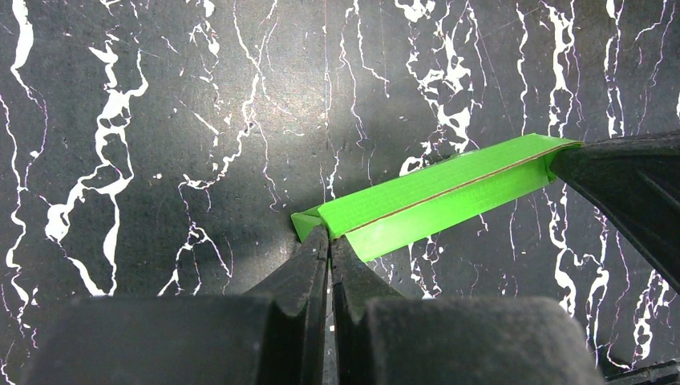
**Question:** I need to know: is the box near x=442, y=195 nearer the camera than pixel x=284, y=169 is?
**Answer:** yes

**Question:** Find the distance between pixel x=353, y=270 and the camera.
**Answer:** 0.097 metres

**Question:** Pixel x=566, y=98 — depth?
**Answer:** 0.280 metres

